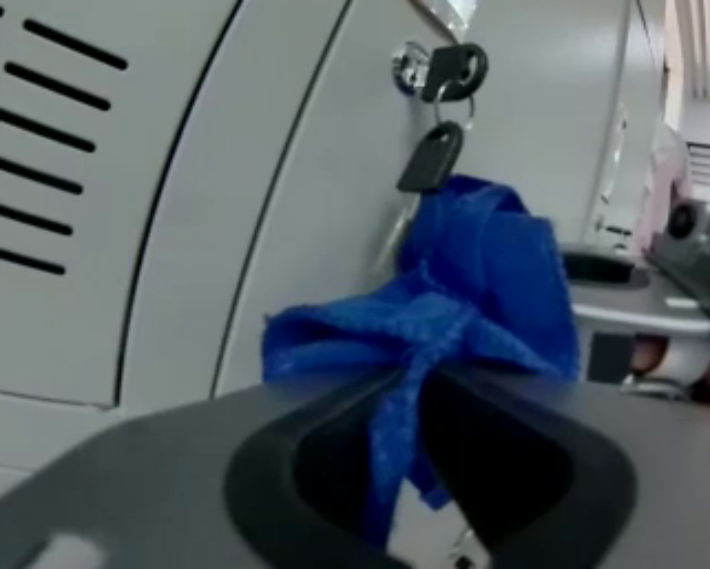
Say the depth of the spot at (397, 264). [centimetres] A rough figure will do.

14 centimetres

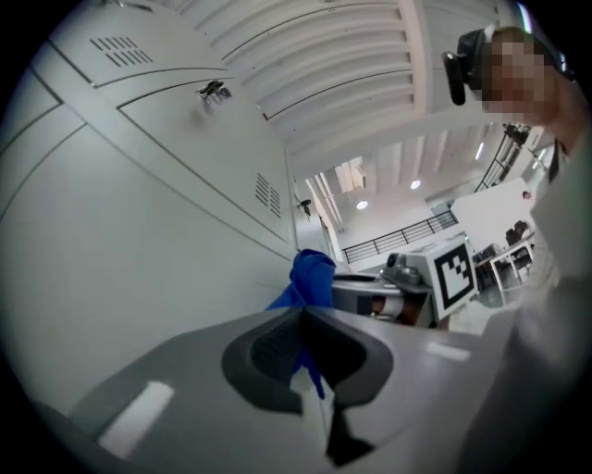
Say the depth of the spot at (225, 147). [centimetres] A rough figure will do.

15 centimetres

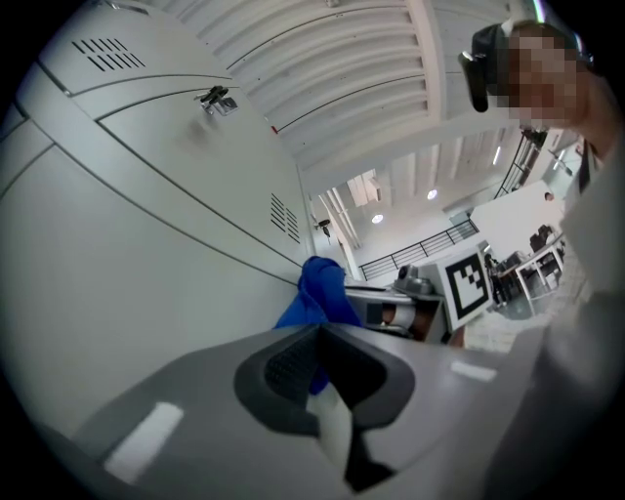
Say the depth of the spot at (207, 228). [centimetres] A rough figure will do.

9 centimetres

